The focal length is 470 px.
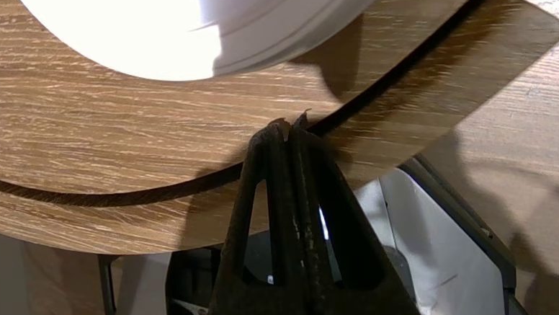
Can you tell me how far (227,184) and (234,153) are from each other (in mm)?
11

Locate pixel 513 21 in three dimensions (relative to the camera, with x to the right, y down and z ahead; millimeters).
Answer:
(50, -29, 105)

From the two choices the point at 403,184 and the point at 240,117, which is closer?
the point at 240,117

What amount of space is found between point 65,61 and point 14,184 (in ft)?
0.208

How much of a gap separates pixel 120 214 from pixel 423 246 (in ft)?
1.373

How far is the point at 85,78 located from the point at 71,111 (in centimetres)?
1.4

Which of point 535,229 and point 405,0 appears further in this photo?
point 535,229

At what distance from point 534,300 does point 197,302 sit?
1.713 feet

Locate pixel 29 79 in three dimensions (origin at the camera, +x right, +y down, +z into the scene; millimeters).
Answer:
(-89, -28, 157)

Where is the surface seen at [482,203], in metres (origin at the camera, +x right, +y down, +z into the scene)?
(0.308, 0.071, 0.747)

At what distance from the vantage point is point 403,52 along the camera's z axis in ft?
0.375

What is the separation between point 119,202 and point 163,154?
29 millimetres

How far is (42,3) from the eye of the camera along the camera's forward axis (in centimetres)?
7.8

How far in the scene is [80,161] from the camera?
0.538 ft

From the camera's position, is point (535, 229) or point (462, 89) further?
point (535, 229)

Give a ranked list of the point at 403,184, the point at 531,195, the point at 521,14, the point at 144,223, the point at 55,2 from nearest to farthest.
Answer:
the point at 55,2
the point at 521,14
the point at 144,223
the point at 403,184
the point at 531,195

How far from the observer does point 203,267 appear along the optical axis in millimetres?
668

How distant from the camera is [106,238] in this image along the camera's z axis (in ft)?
0.546

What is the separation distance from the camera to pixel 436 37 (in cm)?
11.2

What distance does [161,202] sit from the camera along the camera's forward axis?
15.7 cm

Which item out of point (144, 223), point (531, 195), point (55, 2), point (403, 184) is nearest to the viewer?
point (55, 2)

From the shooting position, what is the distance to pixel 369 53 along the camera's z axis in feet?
0.382

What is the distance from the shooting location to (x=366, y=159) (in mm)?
125
